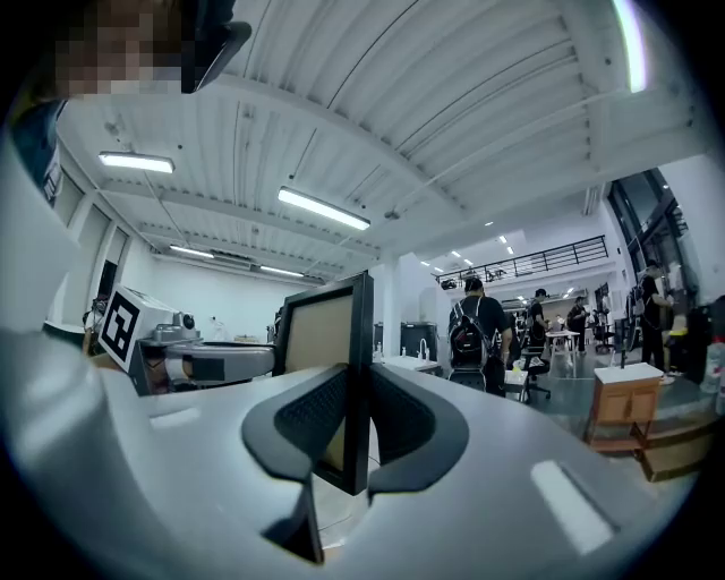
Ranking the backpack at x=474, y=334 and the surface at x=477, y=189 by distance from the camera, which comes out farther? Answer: The surface at x=477, y=189, it's more distant.
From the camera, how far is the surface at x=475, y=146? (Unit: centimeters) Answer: I'd estimate 119.4 cm.
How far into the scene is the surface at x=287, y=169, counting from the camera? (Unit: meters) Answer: Somewhere near 1.644 m.
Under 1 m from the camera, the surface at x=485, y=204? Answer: Nope.
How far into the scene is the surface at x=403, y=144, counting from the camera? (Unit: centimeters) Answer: 132.7 cm, roughly.
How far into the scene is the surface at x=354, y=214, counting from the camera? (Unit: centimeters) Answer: I'd say 205.0 cm.
